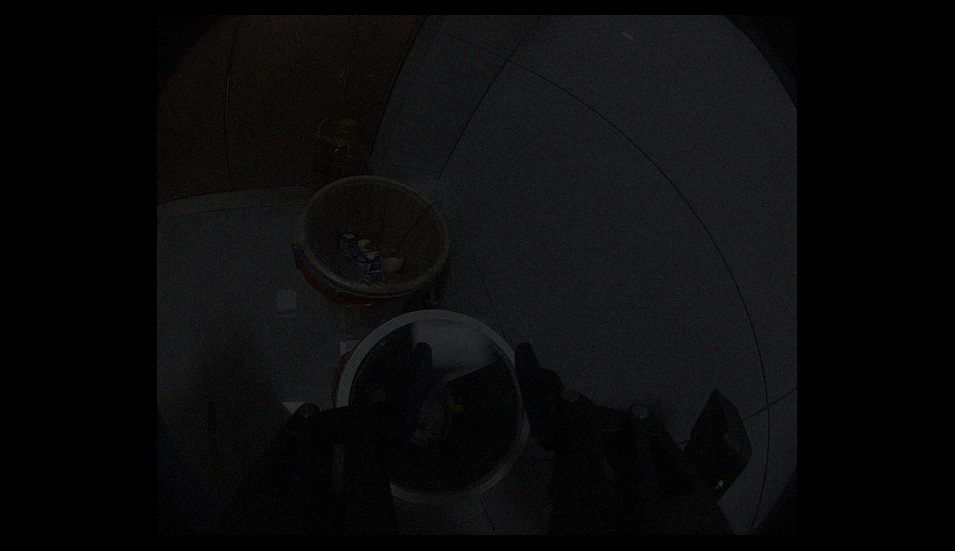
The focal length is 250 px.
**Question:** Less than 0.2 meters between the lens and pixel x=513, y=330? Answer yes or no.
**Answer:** no

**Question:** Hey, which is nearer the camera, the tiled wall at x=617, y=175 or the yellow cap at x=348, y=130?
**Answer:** the tiled wall

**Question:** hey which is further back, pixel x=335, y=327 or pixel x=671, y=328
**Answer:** pixel x=335, y=327

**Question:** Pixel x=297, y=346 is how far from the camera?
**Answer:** 0.449 meters

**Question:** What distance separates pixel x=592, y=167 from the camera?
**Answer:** 0.220 meters

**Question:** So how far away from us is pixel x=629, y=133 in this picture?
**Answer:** 0.174 meters

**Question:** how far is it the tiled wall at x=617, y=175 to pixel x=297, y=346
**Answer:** 0.657 meters

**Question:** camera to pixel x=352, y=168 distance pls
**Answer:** 0.492 meters

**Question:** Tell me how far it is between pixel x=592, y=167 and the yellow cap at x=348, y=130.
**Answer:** 0.479 meters

